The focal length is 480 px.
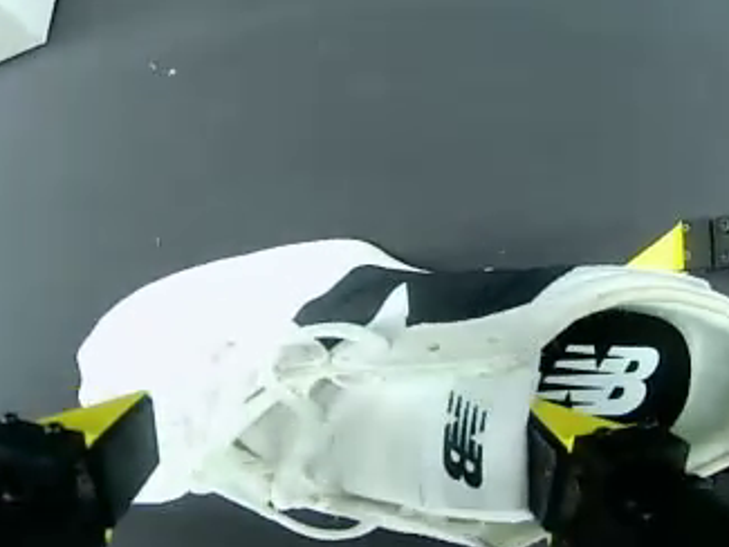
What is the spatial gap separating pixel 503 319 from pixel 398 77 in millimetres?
148

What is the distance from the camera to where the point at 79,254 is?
237 mm

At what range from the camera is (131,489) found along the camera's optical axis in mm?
92

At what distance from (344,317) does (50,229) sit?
205 mm

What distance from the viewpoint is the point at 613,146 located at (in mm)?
213

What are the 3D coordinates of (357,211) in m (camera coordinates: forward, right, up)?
(0.224, -0.003, 0.029)

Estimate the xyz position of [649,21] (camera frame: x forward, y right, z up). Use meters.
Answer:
(0.214, 0.174, 0.144)

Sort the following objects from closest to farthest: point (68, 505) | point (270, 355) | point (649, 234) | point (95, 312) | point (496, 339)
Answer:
point (68, 505), point (496, 339), point (270, 355), point (649, 234), point (95, 312)

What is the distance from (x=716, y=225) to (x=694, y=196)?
72mm

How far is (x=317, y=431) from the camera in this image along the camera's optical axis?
146mm

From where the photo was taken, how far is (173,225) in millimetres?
232

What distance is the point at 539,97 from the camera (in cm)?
21.8

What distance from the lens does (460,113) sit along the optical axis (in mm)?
221

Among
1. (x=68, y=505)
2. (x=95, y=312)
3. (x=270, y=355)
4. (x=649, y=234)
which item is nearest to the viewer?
(x=68, y=505)

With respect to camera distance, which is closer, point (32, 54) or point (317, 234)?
point (317, 234)

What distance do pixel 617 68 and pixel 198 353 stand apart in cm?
25.0

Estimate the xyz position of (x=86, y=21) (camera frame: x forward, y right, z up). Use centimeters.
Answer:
(24.8, -18.9, 17.1)

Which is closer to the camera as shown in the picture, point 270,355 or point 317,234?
point 270,355

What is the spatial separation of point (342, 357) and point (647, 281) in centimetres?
10.5

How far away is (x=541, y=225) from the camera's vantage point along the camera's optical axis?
0.707 feet

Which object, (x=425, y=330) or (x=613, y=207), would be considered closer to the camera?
(x=425, y=330)

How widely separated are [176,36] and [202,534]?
0.289m

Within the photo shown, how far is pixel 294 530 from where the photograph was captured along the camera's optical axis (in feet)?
0.717
